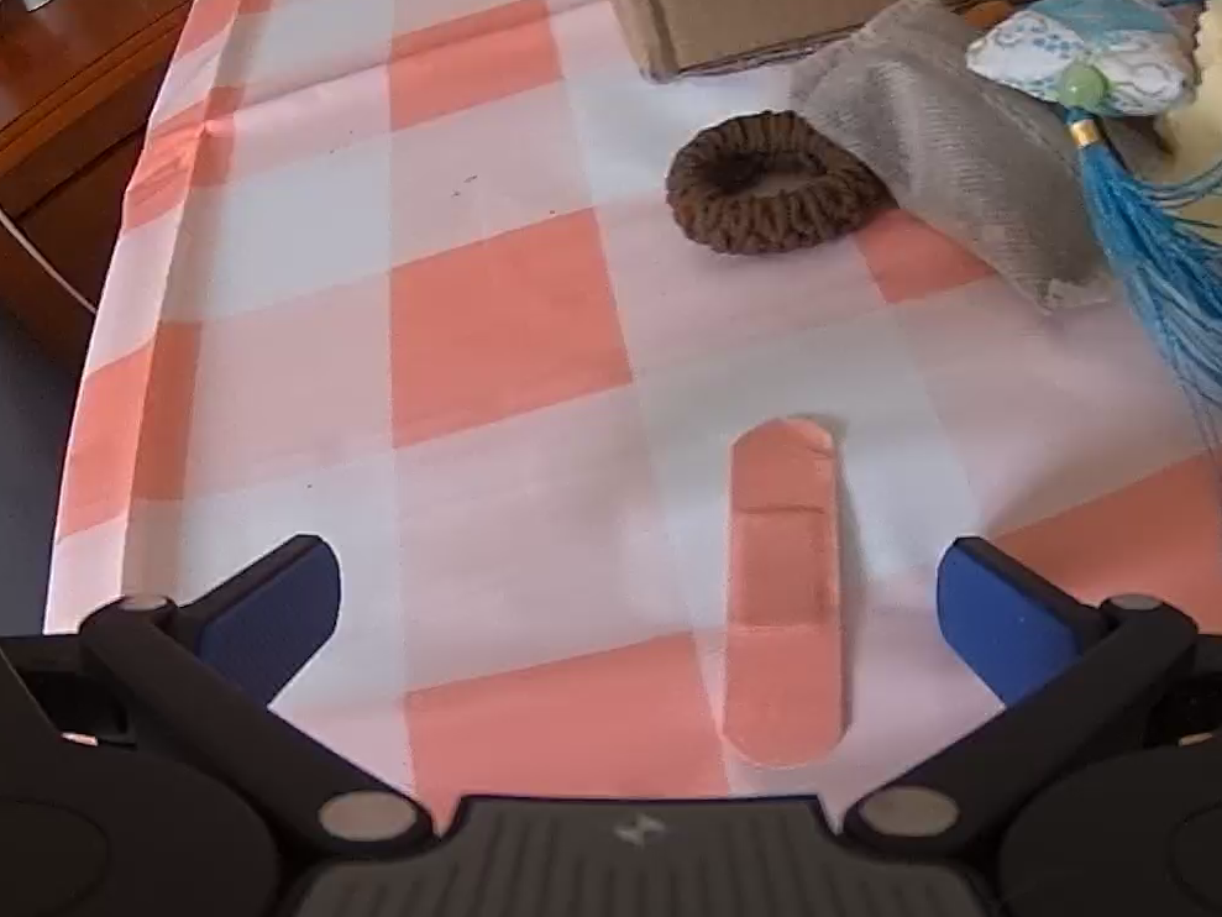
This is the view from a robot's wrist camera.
- Should I tell a person facing the camera to turn to their right from the pink plaster to find the blue-white sachet at column 1082, row 61?
- no
- Printing this photo line by line beginning at the top, would the pink plaster start printing later than the blue-white sachet at column 1082, row 61?
- yes
- If a vertical crop line were drawn between the pink plaster and the blue-white sachet at column 1082, row 61, which side, right or left, should you keep to retain the pink plaster?
- left
